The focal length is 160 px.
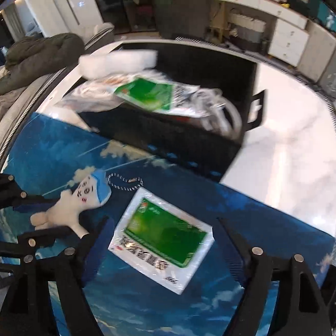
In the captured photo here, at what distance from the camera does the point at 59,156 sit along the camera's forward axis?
16.8cm

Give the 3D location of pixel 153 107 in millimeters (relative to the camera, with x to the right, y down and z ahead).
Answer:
(-10, -40, 99)

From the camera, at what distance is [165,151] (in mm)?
138

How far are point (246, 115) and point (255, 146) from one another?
76mm

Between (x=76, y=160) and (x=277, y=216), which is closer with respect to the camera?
(x=277, y=216)

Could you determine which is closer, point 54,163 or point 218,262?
point 218,262

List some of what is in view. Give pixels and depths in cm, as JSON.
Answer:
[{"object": "green-and-white tissue pack", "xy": [164, 238], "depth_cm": 12.4}, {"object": "white table", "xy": [293, 155], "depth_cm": 14.3}]

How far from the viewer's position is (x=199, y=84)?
0.19m

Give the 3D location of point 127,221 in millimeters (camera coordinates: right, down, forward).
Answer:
(-36, 47, 132)

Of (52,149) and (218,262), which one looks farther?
(52,149)

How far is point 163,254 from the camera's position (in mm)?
119

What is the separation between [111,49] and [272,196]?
413 mm

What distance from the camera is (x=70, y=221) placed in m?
0.11

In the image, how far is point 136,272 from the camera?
113mm

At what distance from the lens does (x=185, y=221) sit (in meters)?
0.13

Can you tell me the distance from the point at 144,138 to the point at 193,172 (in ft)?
0.18

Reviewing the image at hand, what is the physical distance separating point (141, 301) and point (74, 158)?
0.558 ft

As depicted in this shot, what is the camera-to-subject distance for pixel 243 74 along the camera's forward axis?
0.456ft
